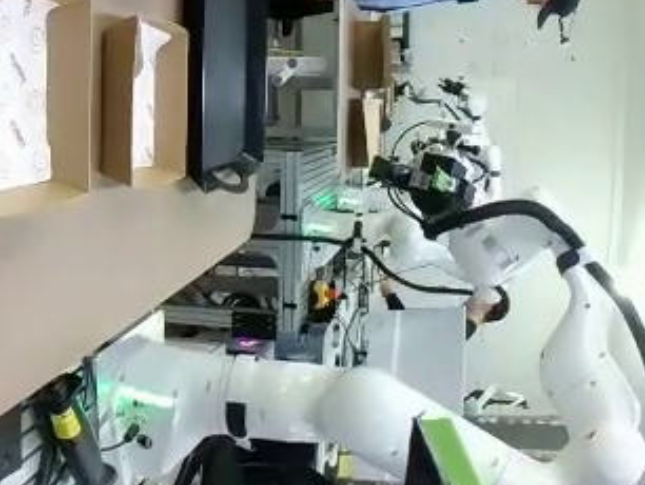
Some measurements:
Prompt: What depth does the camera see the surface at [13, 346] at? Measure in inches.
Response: 19.3

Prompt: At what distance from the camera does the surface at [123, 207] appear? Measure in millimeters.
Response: 676

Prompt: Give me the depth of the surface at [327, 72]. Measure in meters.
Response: 3.033

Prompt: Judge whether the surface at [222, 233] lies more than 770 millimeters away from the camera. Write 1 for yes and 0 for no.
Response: 1

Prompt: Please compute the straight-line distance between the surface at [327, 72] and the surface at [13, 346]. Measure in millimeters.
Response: 2662

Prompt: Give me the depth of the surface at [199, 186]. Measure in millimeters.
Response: 826

